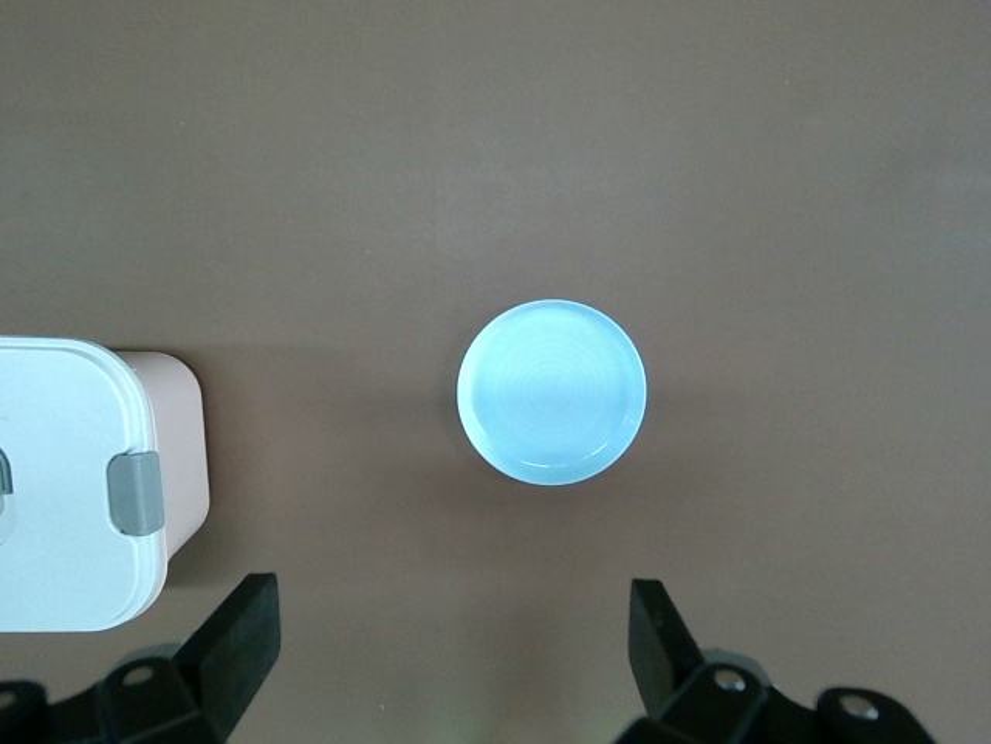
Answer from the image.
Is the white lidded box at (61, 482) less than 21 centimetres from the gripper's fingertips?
no

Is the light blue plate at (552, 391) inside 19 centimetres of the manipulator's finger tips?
no

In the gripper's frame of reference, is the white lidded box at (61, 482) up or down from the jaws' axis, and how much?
5.9 centimetres down

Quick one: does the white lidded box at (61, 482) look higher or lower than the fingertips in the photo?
higher

